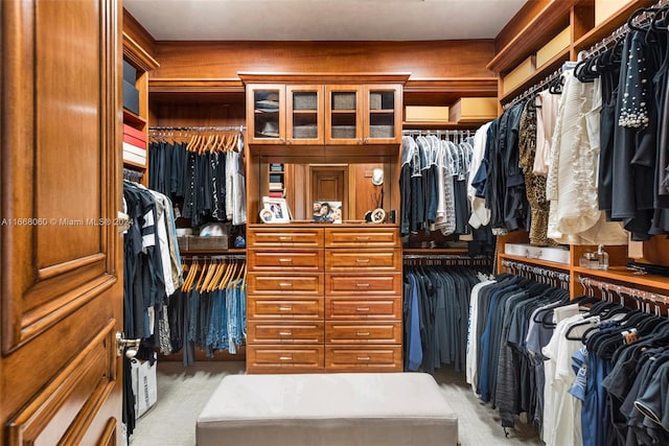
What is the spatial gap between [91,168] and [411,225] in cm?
228

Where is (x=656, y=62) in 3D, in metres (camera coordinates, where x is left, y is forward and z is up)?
(-1.14, 1.21, 0.57)

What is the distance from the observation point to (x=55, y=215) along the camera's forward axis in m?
0.57

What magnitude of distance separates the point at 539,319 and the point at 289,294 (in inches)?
67.2

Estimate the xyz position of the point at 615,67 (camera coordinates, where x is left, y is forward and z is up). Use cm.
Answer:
(-114, 139, 63)

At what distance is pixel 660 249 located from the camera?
1.63 meters

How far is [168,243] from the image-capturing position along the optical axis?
2277 millimetres

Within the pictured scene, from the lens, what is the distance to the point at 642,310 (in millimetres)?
1531

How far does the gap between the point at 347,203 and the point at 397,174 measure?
552mm

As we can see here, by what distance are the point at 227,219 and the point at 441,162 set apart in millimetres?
1851

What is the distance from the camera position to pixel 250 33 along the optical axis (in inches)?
118

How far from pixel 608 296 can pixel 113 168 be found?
218cm

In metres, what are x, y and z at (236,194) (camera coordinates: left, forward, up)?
(0.80, 2.82, 0.23)

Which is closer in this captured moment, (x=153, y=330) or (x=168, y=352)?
(x=153, y=330)

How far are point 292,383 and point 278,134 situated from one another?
182 cm

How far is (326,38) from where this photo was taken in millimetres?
3062

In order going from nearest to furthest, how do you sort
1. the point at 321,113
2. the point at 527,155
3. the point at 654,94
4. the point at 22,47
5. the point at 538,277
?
1. the point at 22,47
2. the point at 654,94
3. the point at 527,155
4. the point at 538,277
5. the point at 321,113

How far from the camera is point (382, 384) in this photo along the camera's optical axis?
1950 mm

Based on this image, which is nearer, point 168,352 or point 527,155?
point 527,155

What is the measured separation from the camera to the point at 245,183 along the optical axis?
9.63 ft

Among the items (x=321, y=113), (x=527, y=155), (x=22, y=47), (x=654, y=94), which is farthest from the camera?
(x=321, y=113)

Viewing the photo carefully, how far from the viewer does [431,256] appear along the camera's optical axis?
2.98m
